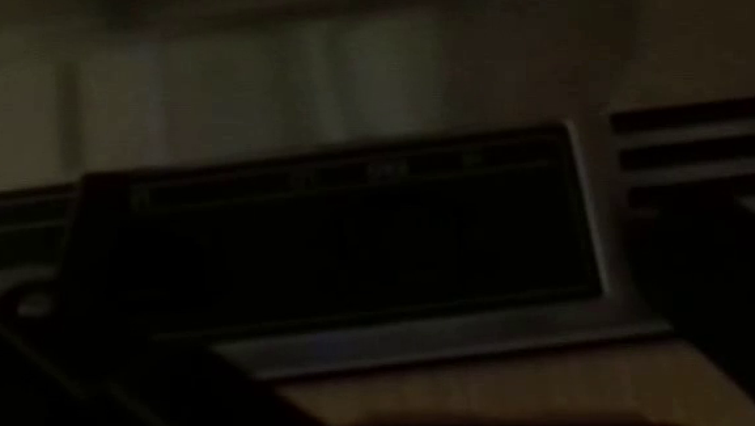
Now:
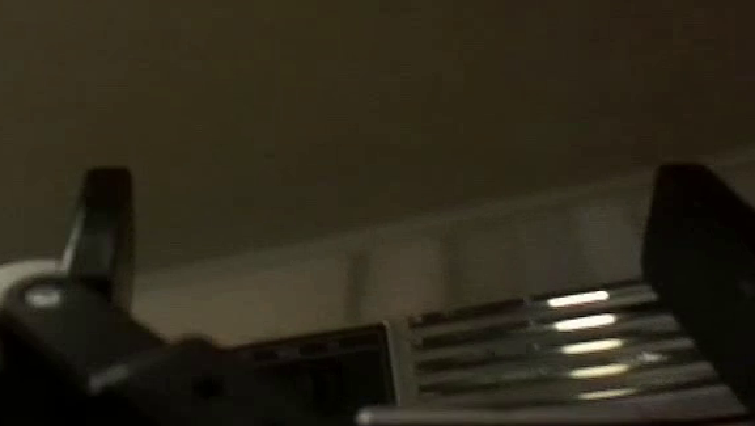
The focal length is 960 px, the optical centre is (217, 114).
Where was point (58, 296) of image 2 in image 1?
on the gripper
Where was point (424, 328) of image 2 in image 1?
[623, 136]
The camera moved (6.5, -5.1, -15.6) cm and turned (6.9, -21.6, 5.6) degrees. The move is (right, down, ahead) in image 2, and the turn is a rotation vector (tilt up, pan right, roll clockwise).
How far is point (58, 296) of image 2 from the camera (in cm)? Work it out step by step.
Match in image 1: it moves with the camera, so can't triangulate
Depth by eye ≈ 11.5 cm
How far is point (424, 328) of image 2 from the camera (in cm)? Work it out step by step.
Match in image 1: (623, 136)
Lens distortion: small
With the camera's turn undone = (623, 136) rotated by (-6.9, 21.6, -5.6) degrees = (1175, 204)
Shift in x = 1175 - 424 = 751 px
Pixels from centre = 1175 - 217 = 958 px
Depth = (focal length × move right - pixels from centre × move ahead) / shift = (960 × 6.5 - 958 × (-15.6)) / 751 = (6240 - (-14944.8)) / 751 = 21184.8 / 751 = 28.2 cm
